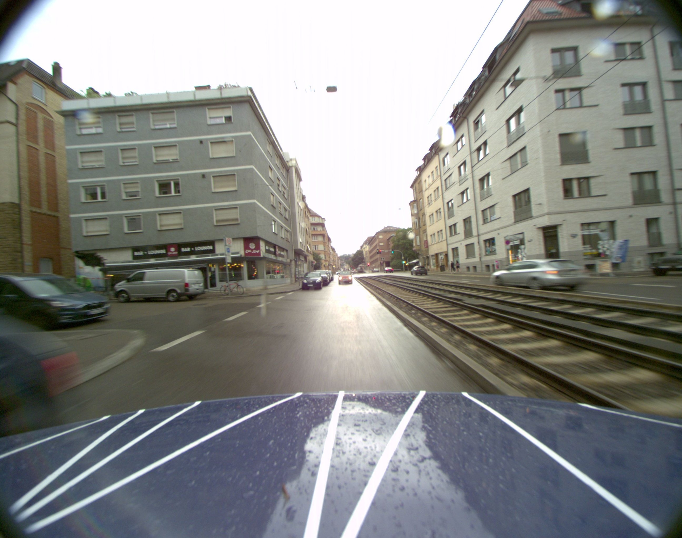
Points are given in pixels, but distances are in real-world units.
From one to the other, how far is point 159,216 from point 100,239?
501cm

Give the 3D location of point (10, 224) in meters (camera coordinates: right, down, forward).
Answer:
(-26.89, -3.79, 19.43)

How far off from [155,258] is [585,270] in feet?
87.7

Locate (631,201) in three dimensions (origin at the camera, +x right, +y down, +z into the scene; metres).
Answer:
(22.35, -5.41, 18.49)

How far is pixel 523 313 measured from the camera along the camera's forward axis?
7268 mm

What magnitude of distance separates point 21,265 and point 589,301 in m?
36.3

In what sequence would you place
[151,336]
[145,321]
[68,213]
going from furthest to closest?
[68,213], [145,321], [151,336]

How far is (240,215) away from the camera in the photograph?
1921cm

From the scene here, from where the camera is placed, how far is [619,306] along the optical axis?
674 centimetres

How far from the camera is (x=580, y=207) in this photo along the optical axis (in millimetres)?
18559

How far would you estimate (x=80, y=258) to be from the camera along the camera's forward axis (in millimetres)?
19460

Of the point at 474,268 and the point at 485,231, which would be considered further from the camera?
the point at 474,268

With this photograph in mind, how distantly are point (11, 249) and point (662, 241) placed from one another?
51.4 metres

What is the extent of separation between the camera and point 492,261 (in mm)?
26094

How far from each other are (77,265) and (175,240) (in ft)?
27.2

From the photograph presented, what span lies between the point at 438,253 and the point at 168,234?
127 feet

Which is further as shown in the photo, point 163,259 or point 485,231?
point 485,231

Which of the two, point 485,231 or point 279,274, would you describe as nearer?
point 279,274

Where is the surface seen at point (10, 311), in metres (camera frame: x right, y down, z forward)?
(-10.22, 1.22, 7.36)

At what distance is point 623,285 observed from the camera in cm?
1194

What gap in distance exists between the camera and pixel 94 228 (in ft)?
63.6

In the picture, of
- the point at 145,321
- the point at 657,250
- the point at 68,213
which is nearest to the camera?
the point at 145,321

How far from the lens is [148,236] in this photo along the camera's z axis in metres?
19.2
